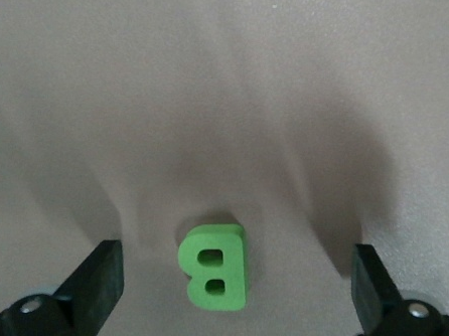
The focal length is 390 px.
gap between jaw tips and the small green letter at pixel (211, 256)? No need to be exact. about 0.02 metres
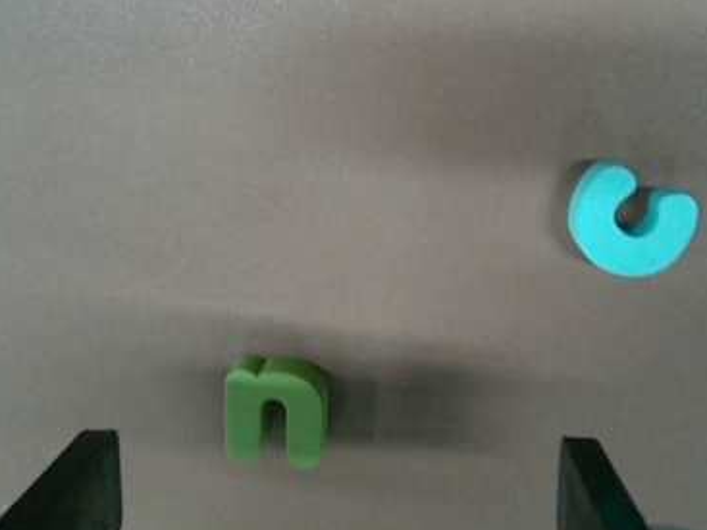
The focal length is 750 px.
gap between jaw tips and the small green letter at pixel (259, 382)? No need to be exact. about 0.03 metres
